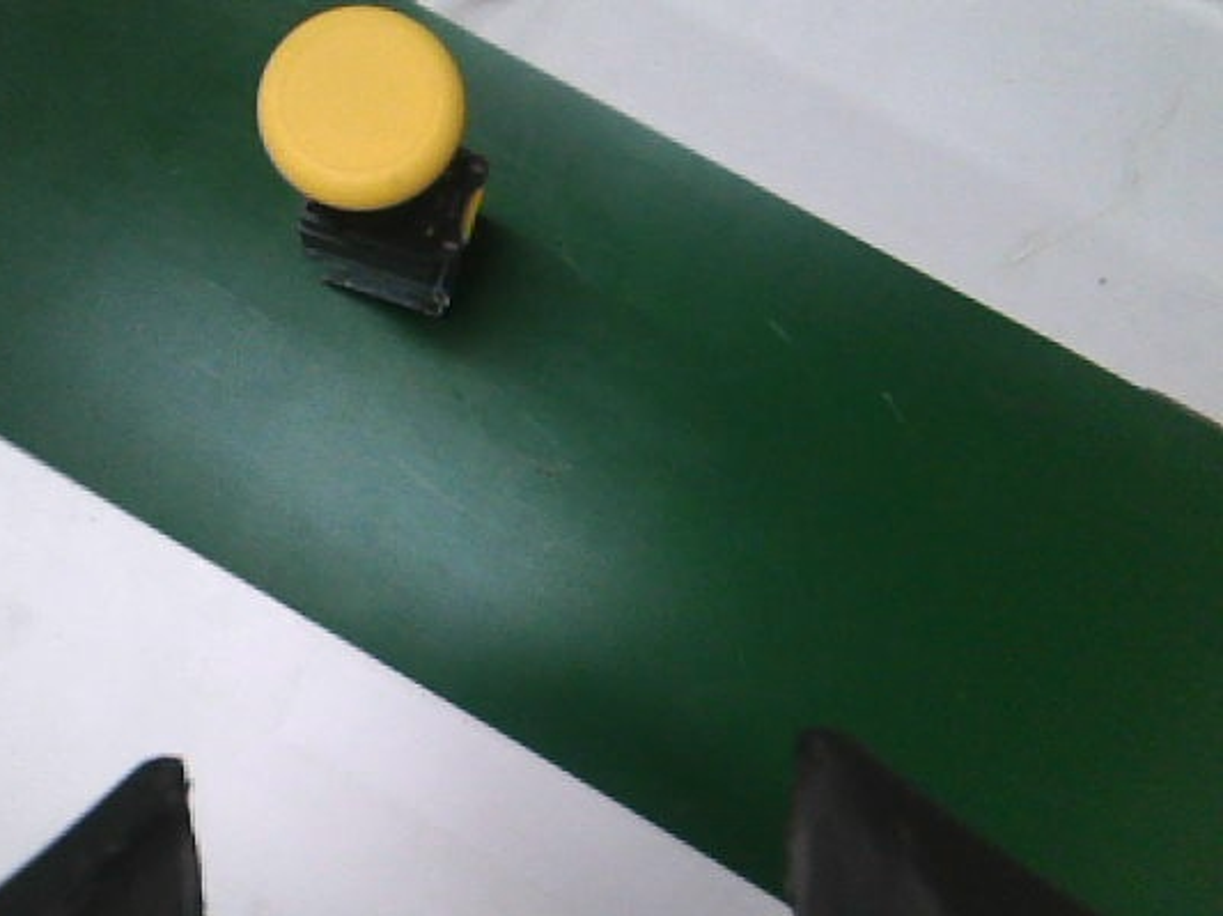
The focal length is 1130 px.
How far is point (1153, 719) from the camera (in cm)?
26.4
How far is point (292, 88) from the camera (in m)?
0.20
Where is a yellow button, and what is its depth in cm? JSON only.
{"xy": [363, 104], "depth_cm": 19.9}
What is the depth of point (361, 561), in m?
0.27
